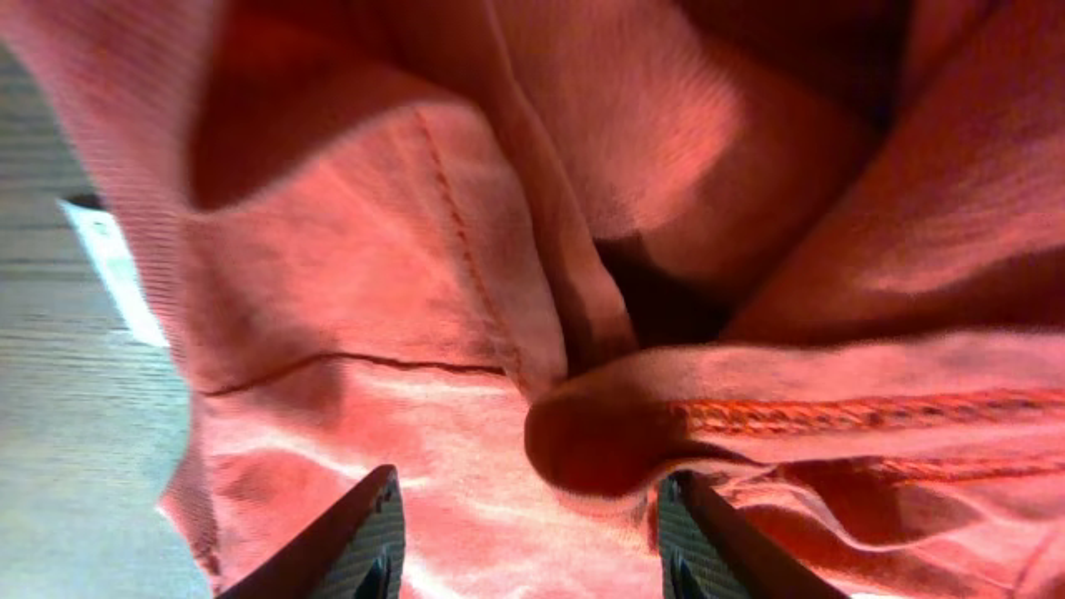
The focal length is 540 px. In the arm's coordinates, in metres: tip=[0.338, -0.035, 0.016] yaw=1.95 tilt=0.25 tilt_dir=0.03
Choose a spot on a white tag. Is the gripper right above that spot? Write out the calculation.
White tag: pixel (94, 223)
Spot straight below the gripper: (531, 473)
Error right in the picture ≈ -0.080 m
Error up in the picture ≈ 0.036 m
Picture right, in the arm's axes = (cos(yaw), sin(yaw)) = (cos(1.95), sin(1.95)) = (-0.370, 0.929)
Picture up, in the arm's axes = (-sin(yaw), cos(yaw)) = (-0.929, -0.370)
Move = error right · picture right + error up · picture up = -0.080 · (-0.370, 0.929) + 0.036 · (-0.929, -0.370) = (-0.004, -0.088) m
Target = tip + move = (0.338, -0.035) + (-0.004, -0.088) = (0.334, -0.123) m
Distance to move = √((-0.004)² + (-0.088)²) = 0.088 m
Lined up (within 0.02 m)? 0.088 ≥ 0.02, so no
